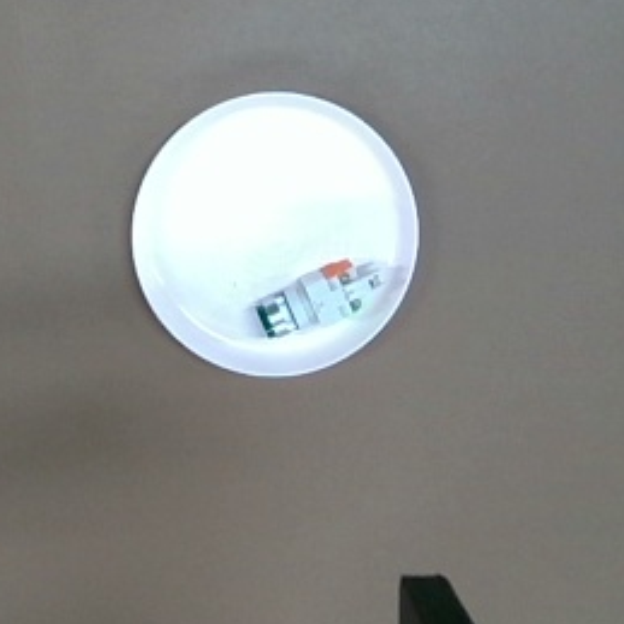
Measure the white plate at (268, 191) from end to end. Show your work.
True size ≈ 18.4 cm
Endpoints: (133, 233), (418, 233)
Size in the image = 418 − 133 = 285 px
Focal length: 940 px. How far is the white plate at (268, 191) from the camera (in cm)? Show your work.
Distance from the camera = focal length × true size ÷ size in the image = 940 × 18.4 ÷ 285 = 60.7 cm
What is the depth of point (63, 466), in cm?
64.4
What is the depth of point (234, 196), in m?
0.612
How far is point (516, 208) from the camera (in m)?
0.612
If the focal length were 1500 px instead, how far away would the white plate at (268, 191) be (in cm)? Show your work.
Distance from the camera = focal length × true size ÷ size in the image = 1500 × 18.4 ÷ 285 = 96.8 cm
